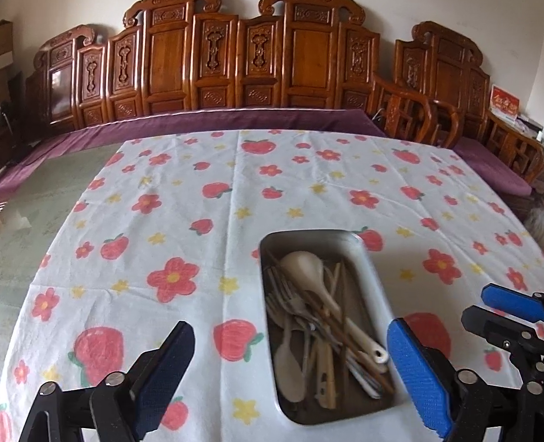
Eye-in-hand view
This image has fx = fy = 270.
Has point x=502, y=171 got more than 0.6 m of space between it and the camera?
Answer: Yes
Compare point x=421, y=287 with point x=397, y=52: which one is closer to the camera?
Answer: Point x=421, y=287
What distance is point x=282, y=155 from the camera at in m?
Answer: Approx. 0.574 m
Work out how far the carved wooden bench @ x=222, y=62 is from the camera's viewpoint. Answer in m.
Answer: Approx. 1.128 m
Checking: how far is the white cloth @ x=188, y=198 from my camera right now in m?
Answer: Approx. 0.448 m
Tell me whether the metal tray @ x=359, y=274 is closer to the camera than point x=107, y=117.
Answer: Yes
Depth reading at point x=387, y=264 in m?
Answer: Approx. 0.346 m
